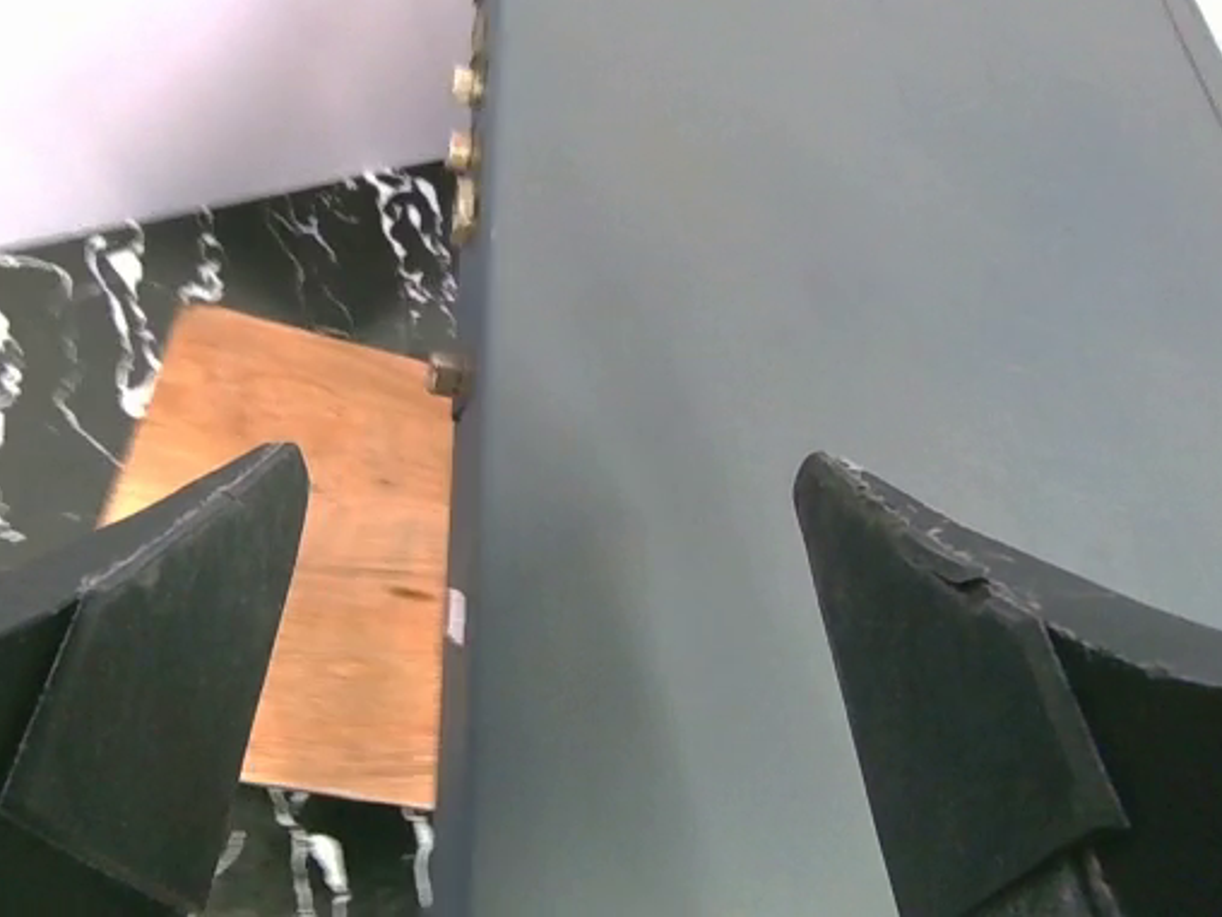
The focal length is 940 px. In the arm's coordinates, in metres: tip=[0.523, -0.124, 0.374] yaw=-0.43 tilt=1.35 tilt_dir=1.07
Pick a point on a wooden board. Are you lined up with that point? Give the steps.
Wooden board: at (347, 725)
Spot straight below the gripper: (495, 525)
Error right in the image ≈ 0.011 m (measured parallel to the ground, though from here the point appears left of the landing spot)
Error up in the image ≈ -0.010 m
Image right, in the arm's axes = (cos(yaw), sin(yaw)) = (cos(-0.43), sin(-0.43)) = (0.909, -0.417)
Image up, in the arm's axes = (-sin(yaw), cos(yaw)) = (0.417, 0.909)
Move = error right * image right + error up * image up = 0.011 * (0.909, -0.417) + (-0.010) * (0.417, 0.909) = (0.006, -0.014) m
Goal = tip + move = (0.523, -0.124) + (0.006, -0.014) = (0.529, -0.138) m
Length of the move = sqrt(0.006^2 + (-0.014)^2) = 0.015 m
Lined up (within 0.02 m)? 0.015 < 0.02, so yes
